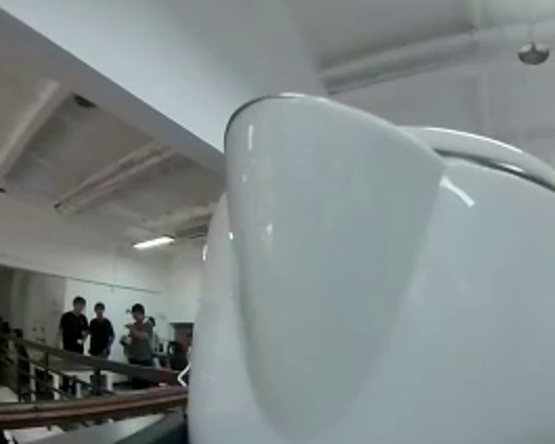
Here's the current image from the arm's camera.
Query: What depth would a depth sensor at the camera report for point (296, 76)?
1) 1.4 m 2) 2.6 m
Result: 2
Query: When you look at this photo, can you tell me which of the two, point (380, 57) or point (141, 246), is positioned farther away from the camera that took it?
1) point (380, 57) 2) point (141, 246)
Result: 2
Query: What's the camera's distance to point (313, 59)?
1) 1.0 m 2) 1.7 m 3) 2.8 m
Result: 3
